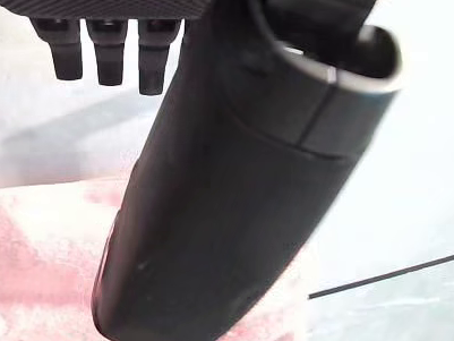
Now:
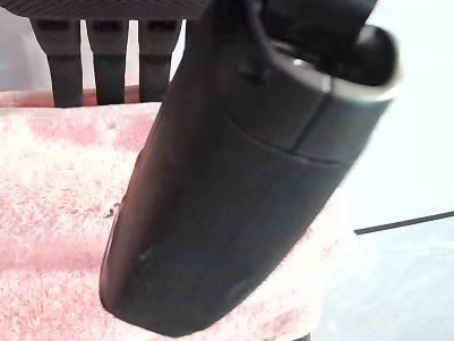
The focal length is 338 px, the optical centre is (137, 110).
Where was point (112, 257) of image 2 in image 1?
on the gripper
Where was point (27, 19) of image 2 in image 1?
on the gripper
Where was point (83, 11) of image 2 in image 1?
on the gripper
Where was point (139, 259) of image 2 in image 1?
on the gripper
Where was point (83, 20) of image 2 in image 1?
on the gripper
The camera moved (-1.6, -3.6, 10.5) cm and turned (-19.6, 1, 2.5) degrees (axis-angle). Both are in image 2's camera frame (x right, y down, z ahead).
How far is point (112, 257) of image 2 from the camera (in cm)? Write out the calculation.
Same point in image 1: it moves with the camera, so can't triangulate
Depth by eye ≈ 7.0 cm
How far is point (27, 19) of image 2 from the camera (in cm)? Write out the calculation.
Same point in image 1: it moves with the camera, so can't triangulate
Depth by eye ≈ 5.0 cm
